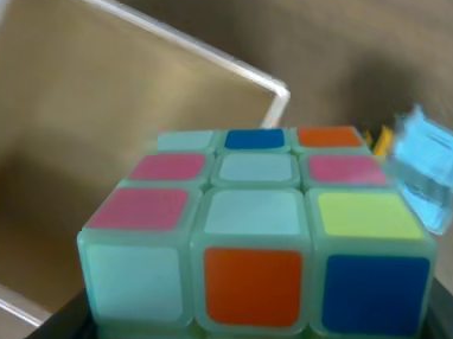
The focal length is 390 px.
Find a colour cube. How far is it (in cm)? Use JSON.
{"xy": [250, 240], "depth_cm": 6.3}
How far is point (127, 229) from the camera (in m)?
0.07
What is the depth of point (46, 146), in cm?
32.8
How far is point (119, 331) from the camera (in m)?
0.07
